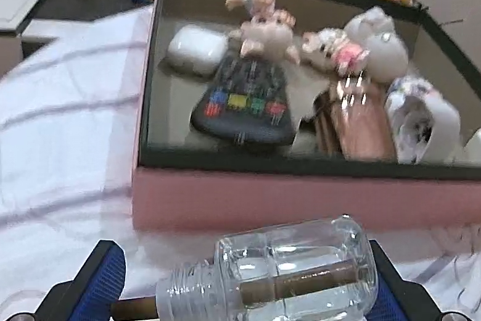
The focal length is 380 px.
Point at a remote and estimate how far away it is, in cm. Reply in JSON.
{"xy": [244, 105], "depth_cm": 17.3}
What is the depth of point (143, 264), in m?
0.170
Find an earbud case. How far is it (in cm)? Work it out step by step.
Position in the image: (196, 46)
Edge pixels: (169, 43), (222, 58)
Size in pixels = √((222 − 169)² + (58 − 43)²) = 55 px
Physical size ≈ 4.0 cm
Depth = focal length × physical size / size in pixels = 380 × 4.0 / 55 = 27.6 cm
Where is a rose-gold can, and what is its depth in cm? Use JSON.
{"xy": [358, 126], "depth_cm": 20.5}
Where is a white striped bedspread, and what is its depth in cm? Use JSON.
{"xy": [28, 185], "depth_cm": 18.1}
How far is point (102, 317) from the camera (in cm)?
9.5
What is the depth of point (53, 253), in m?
0.160
